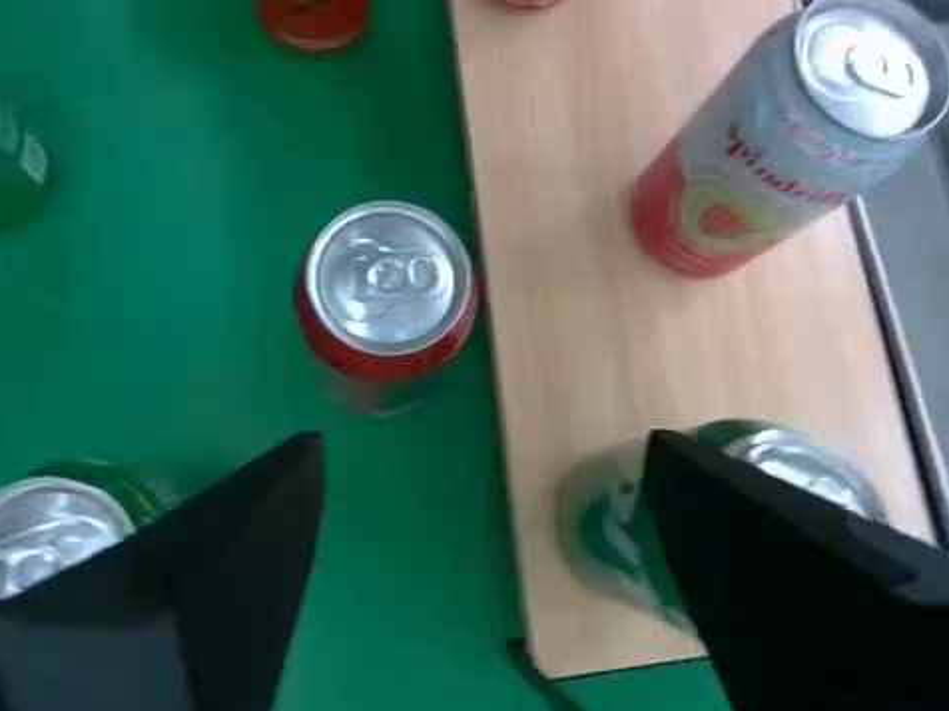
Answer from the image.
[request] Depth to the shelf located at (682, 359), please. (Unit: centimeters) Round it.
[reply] 30 centimeters
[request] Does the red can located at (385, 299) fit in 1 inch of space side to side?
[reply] no
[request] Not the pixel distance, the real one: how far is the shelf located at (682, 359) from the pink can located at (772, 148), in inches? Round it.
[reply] 4 inches
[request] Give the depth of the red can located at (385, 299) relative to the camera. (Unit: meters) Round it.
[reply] 0.21 meters
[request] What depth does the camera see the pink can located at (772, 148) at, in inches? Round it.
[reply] 8 inches
